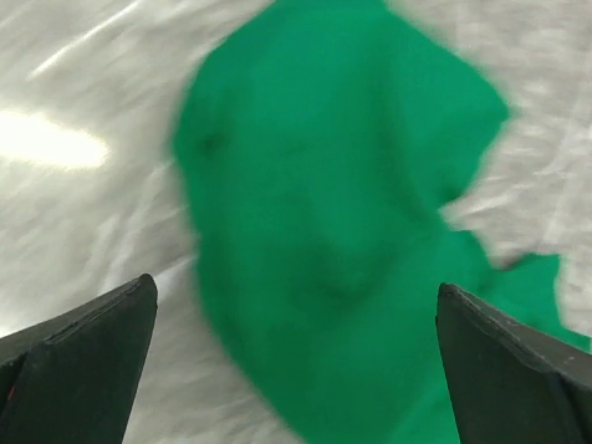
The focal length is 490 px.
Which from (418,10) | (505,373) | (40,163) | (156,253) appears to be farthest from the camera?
(418,10)

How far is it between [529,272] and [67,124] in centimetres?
32.4

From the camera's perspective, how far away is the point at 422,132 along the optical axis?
295mm

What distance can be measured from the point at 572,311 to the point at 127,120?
15.21 inches

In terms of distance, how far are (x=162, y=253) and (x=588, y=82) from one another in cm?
37.7

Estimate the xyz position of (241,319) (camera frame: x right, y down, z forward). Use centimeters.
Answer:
(-3.1, 5.6, 27.9)

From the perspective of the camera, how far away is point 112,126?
27.5 cm

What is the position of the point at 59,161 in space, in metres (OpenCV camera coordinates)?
(-0.127, -0.033, 0.266)

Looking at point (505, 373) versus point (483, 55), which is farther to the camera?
point (483, 55)

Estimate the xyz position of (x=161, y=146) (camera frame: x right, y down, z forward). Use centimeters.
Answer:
(-7.7, -4.4, 28.4)

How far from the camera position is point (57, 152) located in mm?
266

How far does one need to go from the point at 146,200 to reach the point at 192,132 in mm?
47

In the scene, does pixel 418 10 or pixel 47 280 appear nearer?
pixel 47 280

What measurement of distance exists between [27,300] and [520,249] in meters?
0.349

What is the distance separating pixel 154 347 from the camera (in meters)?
0.287

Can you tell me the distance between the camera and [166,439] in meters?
0.291

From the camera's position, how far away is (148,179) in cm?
28.3

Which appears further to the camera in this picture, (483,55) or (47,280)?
(483,55)

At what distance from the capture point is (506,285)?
347mm

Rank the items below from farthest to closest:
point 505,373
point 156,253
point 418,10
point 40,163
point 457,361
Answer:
point 418,10 > point 156,253 > point 40,163 > point 457,361 > point 505,373

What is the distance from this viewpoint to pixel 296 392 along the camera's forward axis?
27.7 cm

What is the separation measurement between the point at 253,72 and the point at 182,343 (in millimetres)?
163

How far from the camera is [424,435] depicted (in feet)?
0.872
